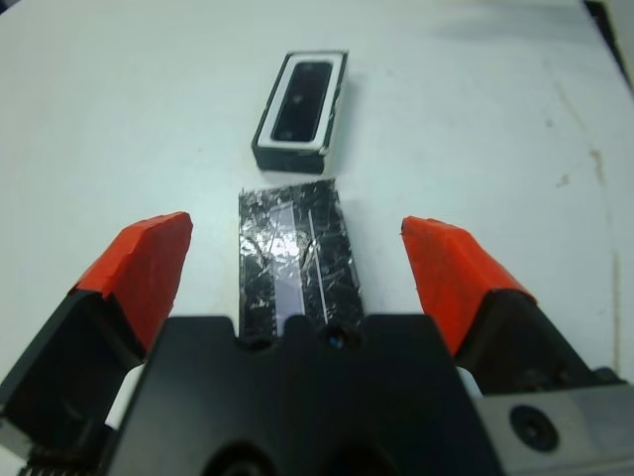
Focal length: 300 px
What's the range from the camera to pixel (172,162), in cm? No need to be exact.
The depth is 22 cm.

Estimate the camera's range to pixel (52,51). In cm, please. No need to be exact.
Somewhere near 33 cm.

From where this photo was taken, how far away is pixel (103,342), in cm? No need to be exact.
About 7 cm.

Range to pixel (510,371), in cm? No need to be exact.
Somewhere near 7 cm.

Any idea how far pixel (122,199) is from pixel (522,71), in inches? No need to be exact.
Around 12 in, point to point.

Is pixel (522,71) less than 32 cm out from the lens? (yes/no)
yes

